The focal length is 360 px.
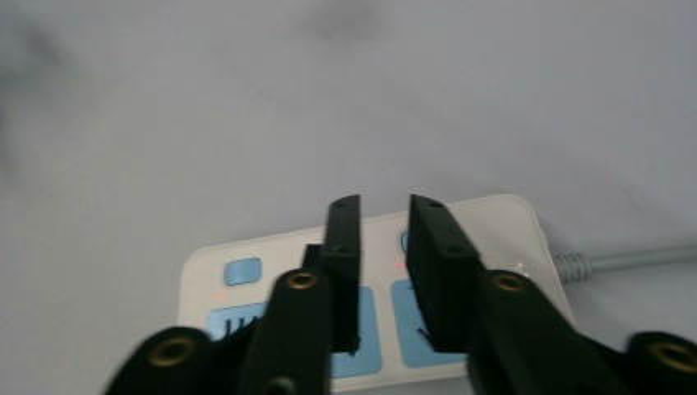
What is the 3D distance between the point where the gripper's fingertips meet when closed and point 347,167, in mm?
100

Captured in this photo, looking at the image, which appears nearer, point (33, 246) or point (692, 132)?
point (692, 132)

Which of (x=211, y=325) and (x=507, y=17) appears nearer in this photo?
(x=211, y=325)

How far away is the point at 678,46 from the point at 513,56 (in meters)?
0.083

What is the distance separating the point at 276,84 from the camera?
245mm

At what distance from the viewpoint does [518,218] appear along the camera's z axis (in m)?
0.150

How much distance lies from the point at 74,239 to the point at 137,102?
0.353ft

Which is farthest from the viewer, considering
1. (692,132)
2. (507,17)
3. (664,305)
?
(507,17)

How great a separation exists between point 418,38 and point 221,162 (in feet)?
0.501

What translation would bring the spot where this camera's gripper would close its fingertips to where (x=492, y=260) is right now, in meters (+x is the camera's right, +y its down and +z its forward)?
(0.050, 0.017, 0.032)

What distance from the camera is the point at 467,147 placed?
0.648 ft

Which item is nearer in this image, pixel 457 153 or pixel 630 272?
pixel 630 272

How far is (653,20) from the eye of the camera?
8.07 inches

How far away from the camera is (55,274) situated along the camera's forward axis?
22.1cm

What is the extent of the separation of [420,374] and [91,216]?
227mm

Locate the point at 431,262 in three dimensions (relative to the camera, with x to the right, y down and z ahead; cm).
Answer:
(1.9, 1.4, 7.9)

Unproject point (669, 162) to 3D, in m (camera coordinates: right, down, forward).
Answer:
(0.157, -0.018, 0.172)

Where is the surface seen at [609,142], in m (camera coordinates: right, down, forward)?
(0.135, -0.029, 0.182)

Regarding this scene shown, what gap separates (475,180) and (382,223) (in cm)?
6.3

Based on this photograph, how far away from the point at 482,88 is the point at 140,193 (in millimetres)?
225

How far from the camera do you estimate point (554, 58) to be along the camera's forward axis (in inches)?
8.22

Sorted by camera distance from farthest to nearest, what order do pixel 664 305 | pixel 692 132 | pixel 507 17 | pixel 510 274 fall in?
1. pixel 507 17
2. pixel 692 132
3. pixel 664 305
4. pixel 510 274

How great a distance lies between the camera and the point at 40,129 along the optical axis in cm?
27.9

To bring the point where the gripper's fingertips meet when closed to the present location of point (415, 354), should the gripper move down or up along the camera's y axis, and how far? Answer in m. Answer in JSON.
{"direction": "down", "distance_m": 0.051}

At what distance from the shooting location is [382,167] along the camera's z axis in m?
0.204

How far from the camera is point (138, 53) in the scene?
0.292 metres

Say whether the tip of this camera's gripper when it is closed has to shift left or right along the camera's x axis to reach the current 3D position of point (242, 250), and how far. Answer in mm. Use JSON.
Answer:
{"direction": "left", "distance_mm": 59}
